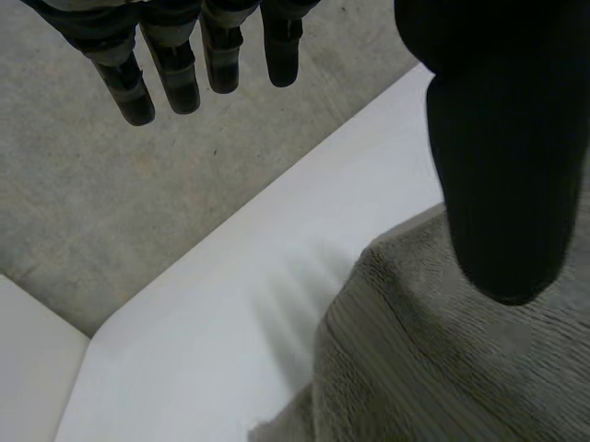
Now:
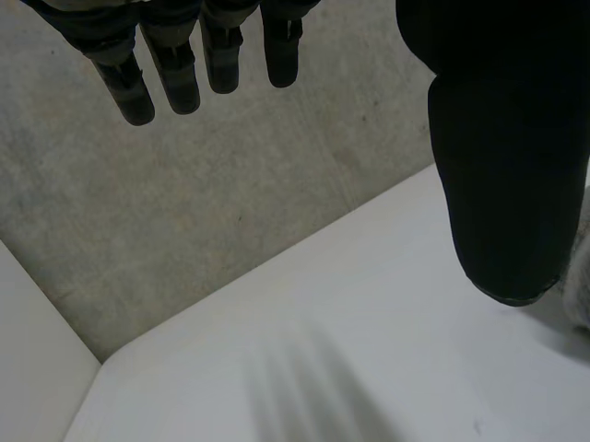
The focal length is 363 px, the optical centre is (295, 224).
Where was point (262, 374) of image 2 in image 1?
[272, 322]
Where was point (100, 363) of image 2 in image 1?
[89, 337]
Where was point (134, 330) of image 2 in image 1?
[119, 296]
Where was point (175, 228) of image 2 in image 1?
[141, 174]
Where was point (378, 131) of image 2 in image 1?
[361, 22]
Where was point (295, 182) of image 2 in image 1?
[272, 99]
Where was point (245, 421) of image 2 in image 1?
[262, 383]
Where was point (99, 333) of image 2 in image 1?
[80, 307]
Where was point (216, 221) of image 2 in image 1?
[187, 159]
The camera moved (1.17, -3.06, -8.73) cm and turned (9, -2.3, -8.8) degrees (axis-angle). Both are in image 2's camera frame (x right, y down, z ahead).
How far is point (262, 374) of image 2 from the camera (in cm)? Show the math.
Same point in image 1: (272, 322)
Lens distortion: small
With the camera's turn undone = (272, 322) rotated by (-9, 2.3, 8.8) degrees = (266, 382)
Disparity in y = 382 - 374 = 8 px, too small to triangulate
Depth: about 37.8 cm
